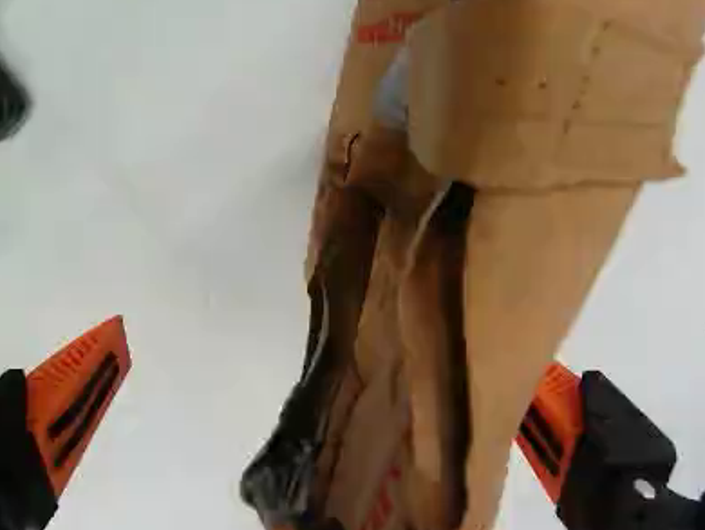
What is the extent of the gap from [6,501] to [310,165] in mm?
306

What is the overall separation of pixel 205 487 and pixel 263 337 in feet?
0.776

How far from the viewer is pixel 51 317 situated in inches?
18.02

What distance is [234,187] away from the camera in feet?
1.243

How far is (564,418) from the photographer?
0.441 ft

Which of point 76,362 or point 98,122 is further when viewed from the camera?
point 98,122

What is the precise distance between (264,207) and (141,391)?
0.903 feet

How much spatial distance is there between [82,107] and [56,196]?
98 millimetres

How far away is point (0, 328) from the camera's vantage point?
1.550 ft

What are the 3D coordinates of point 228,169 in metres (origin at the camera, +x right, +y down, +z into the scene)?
(-0.111, -0.086, 0.373)

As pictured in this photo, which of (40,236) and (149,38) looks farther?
(40,236)

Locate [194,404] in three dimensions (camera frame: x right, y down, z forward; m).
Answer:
(-0.179, 0.157, 0.480)

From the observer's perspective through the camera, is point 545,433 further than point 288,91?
No

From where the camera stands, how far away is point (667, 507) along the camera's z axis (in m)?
0.115

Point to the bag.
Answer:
[575, 239]

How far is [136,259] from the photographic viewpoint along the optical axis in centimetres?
41.8

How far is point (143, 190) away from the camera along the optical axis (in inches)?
15.31

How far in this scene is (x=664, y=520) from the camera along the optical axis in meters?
0.111
